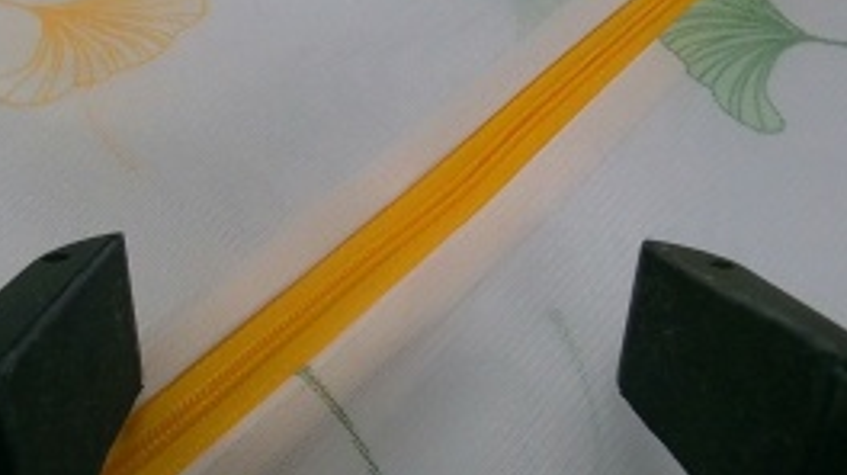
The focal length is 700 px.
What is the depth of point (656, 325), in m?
0.093
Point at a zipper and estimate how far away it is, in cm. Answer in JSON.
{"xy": [251, 364], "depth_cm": 11.8}
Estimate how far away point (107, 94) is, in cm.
14.1
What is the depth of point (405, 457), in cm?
11.2
